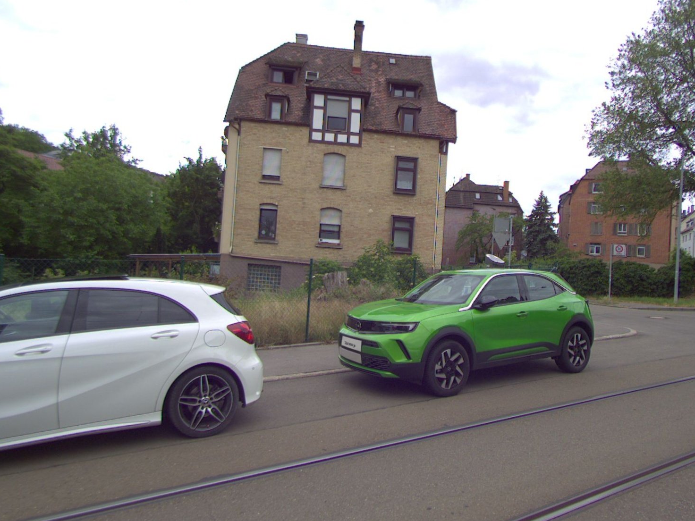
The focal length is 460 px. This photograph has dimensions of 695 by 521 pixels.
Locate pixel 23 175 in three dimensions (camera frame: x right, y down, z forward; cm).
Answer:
(-2859, -725, 4191)

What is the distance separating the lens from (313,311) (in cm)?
975

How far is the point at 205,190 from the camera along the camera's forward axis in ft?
181

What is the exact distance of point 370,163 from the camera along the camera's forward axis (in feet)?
84.4

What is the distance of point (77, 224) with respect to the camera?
158ft

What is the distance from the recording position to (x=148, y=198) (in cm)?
4510

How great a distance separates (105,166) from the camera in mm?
43545

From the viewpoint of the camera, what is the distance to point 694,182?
93.0ft

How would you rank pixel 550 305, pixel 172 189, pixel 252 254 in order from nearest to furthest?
pixel 550 305
pixel 252 254
pixel 172 189

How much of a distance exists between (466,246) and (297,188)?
51.9 m

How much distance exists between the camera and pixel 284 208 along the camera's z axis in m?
25.5

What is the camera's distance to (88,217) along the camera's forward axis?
4072 centimetres

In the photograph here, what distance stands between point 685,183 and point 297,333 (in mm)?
29637

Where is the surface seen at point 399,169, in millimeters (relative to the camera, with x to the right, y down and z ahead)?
(2918, -4863, 25828)

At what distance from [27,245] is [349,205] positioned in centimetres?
3971

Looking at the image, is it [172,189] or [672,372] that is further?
[172,189]

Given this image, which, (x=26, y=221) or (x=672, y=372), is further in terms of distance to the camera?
(x=26, y=221)

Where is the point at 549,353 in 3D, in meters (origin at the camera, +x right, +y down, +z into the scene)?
(3.03, 1.34, 6.89)

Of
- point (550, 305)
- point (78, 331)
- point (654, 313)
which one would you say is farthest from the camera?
point (654, 313)

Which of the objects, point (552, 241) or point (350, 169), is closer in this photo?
point (350, 169)

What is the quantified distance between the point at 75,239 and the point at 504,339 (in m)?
43.3

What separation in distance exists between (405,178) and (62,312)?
23144 mm

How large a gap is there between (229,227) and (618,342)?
20.2 meters
